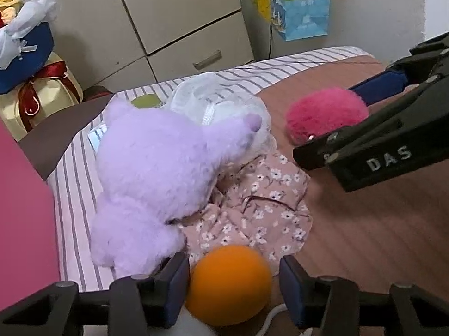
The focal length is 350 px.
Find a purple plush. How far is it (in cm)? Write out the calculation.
Location: (158, 163)
Edges: (165, 257), (182, 115)
Span in pixels = sqrt((182 - 165)^2 + (257 - 115)^2) = 143 px
Actual span: about 7.8 cm
Depth = focal length * actual span / span in pixels = 350 * 7.8 / 143 = 19.1 cm
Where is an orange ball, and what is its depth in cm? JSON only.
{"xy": [230, 281], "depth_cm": 13.7}
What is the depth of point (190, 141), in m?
0.174
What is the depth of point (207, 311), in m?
0.137
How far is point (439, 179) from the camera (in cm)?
20.8
